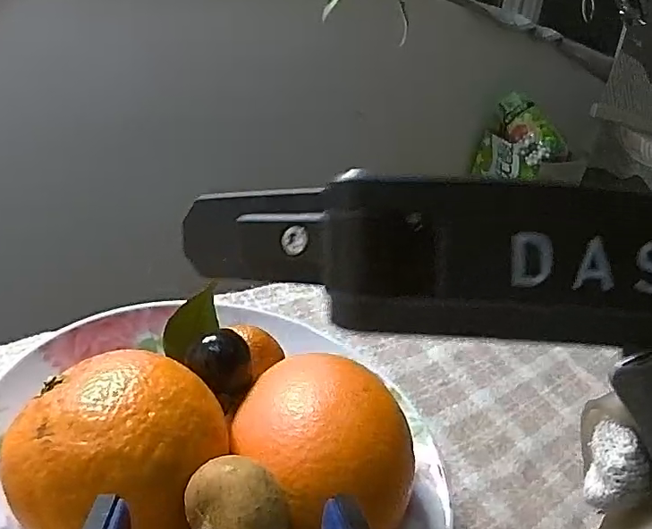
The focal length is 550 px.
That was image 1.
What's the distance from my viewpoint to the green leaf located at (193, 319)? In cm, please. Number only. 22
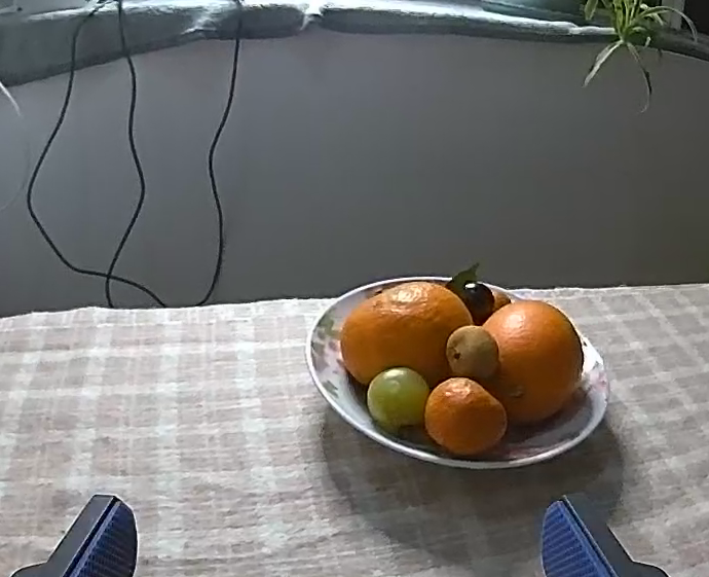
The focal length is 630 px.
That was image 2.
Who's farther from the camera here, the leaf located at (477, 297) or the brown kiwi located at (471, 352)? leaf
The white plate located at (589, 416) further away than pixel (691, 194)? no
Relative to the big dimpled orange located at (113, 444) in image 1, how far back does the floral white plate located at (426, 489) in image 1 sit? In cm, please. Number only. 6
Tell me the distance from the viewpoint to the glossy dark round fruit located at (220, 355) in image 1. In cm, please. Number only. 18
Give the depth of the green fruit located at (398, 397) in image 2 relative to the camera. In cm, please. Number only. 31
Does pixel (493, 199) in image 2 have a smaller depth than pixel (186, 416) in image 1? no
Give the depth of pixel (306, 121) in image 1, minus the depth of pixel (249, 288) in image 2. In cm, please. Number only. -13
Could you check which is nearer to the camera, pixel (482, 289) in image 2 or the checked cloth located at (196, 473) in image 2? checked cloth located at (196, 473) in image 2
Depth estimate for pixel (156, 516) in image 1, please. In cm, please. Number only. 13
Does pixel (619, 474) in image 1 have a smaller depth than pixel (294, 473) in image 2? yes
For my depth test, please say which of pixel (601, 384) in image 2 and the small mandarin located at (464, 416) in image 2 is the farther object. pixel (601, 384) in image 2
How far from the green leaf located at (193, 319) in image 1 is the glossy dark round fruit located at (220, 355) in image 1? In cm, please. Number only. 4
